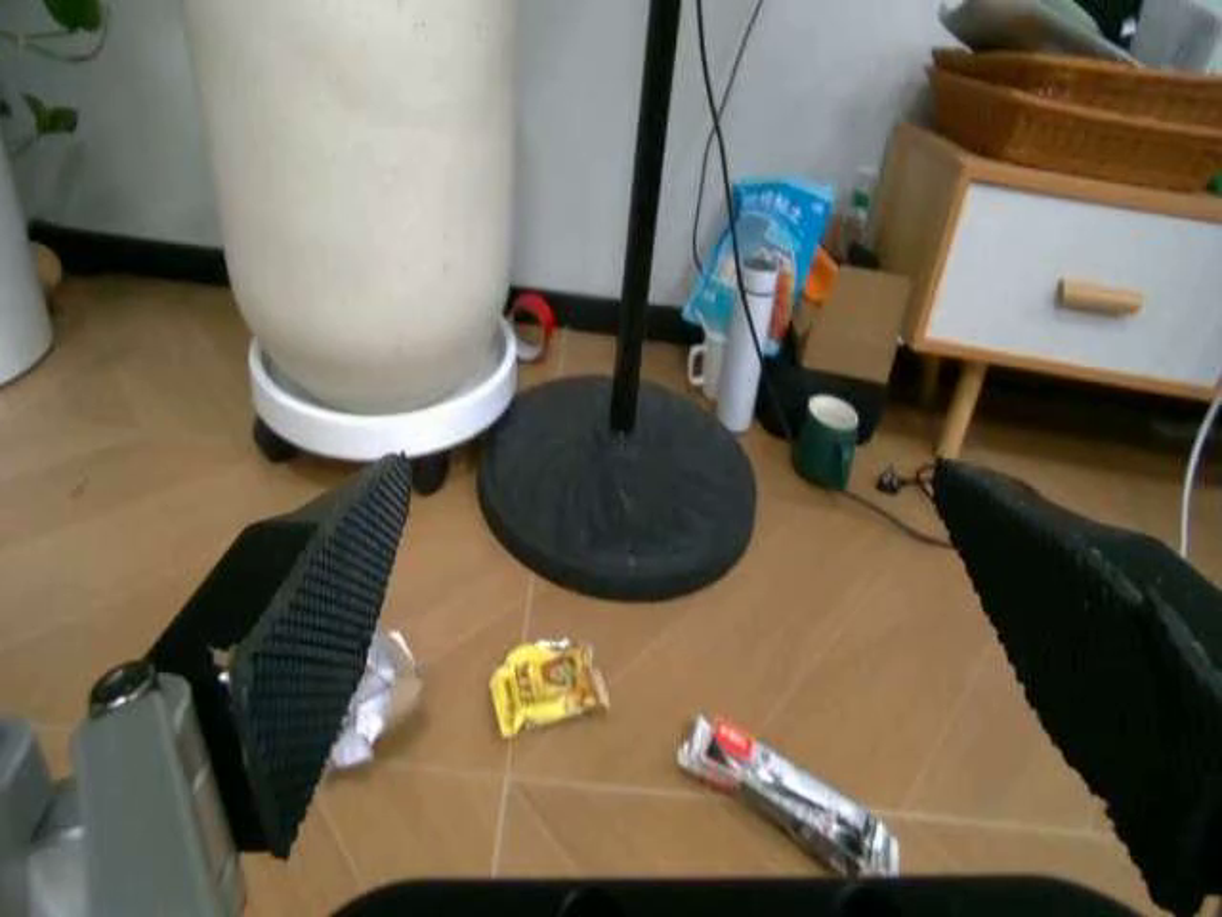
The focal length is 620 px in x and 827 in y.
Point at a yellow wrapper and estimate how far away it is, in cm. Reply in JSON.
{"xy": [547, 682], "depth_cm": 69.4}
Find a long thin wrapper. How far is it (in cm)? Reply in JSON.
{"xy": [787, 799], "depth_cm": 60.6}
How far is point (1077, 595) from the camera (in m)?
0.072
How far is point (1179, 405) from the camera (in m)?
1.325
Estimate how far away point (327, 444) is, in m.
0.829
